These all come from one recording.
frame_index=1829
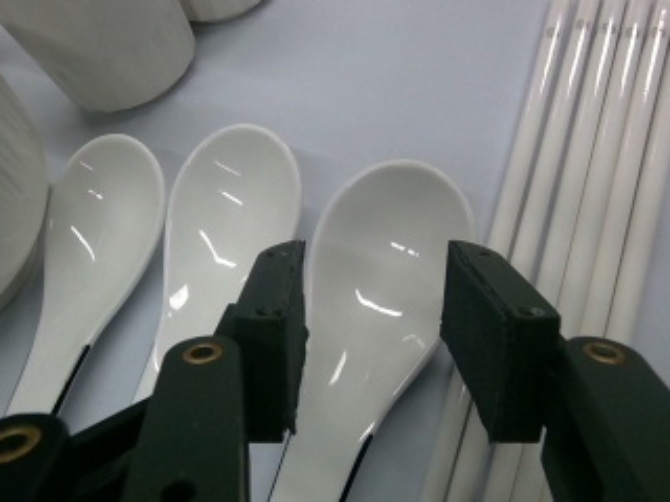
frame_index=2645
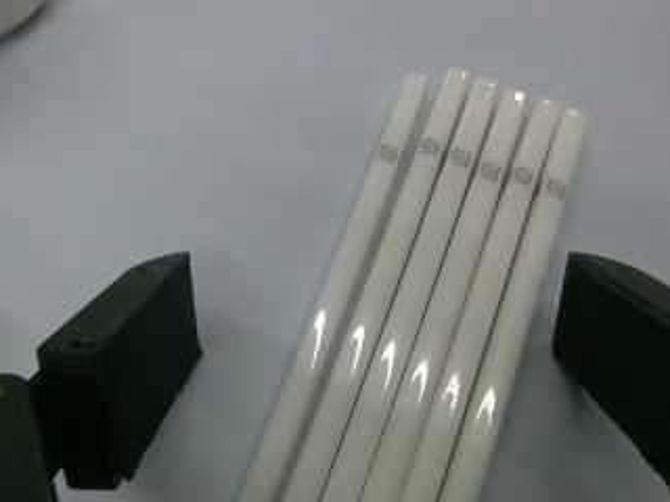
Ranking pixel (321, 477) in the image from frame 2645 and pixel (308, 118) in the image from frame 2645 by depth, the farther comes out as pixel (308, 118) in the image from frame 2645.
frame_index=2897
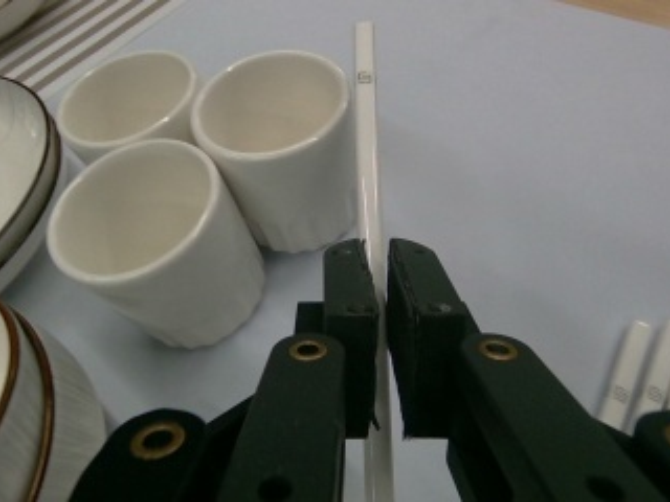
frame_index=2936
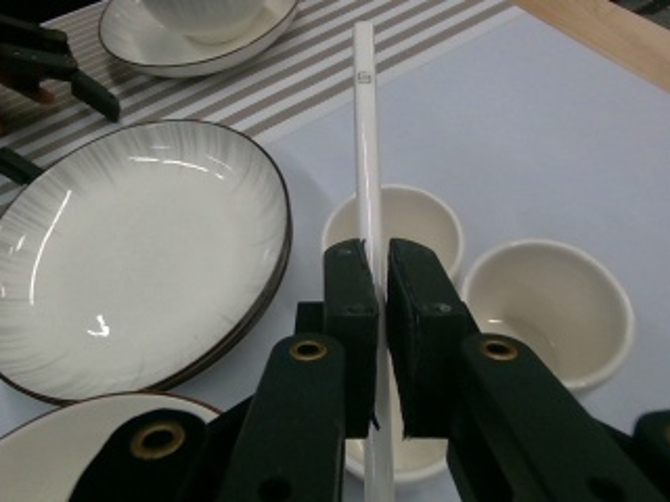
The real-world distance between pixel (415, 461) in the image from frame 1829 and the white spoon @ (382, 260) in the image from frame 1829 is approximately 50 mm.
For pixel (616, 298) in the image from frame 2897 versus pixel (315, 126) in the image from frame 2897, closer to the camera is pixel (616, 298) in the image from frame 2897.
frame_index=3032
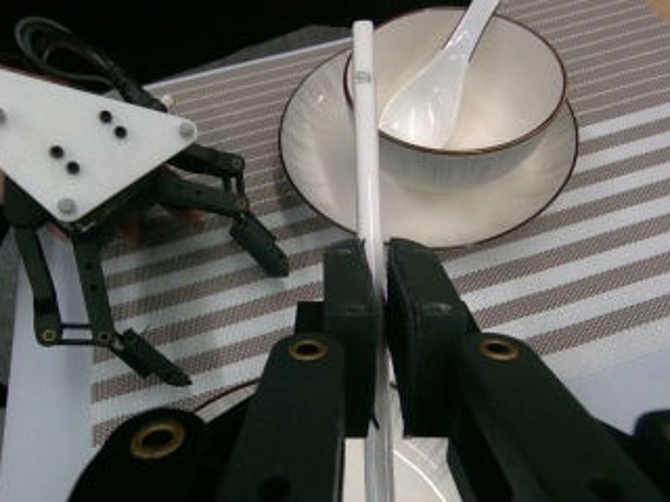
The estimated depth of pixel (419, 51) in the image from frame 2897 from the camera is 286 mm.
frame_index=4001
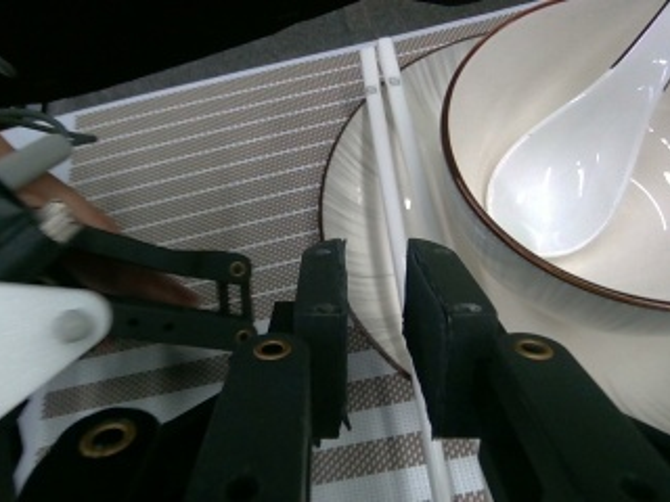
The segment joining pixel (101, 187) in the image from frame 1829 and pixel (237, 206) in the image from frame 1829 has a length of 49 mm.
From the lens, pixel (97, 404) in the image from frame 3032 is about 246 mm away.
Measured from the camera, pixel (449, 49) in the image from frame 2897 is 283 mm away.
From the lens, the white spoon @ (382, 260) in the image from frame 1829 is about 122 mm away.
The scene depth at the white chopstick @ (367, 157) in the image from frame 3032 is 126 mm.
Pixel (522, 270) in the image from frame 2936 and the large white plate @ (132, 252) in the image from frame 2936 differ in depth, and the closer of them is pixel (522, 270) in the image from frame 2936.
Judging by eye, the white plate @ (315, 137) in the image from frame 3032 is 306 mm from the camera.
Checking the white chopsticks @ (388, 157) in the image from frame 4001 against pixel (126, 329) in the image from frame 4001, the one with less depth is pixel (126, 329) in the image from frame 4001.
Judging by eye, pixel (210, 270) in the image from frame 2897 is 161 mm from the camera.
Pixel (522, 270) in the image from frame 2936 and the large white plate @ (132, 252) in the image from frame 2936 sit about 225 mm from each other.
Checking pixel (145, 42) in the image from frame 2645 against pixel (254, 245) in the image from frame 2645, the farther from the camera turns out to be pixel (145, 42) in the image from frame 2645.
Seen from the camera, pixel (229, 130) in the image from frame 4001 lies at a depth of 249 mm.
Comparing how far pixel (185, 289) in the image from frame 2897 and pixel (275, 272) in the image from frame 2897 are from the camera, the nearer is pixel (185, 289) in the image from frame 2897.
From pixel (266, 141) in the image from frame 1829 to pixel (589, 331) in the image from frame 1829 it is 103 mm.
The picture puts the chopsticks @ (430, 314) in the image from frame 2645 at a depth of 99 mm.
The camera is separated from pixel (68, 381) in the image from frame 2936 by 225 mm.
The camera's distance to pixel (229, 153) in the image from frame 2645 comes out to 127 mm.
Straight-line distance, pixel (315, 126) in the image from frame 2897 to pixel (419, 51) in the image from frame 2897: 117 mm.
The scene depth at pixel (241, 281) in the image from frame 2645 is 109 mm.
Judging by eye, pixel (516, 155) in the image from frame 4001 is 168 mm from the camera.
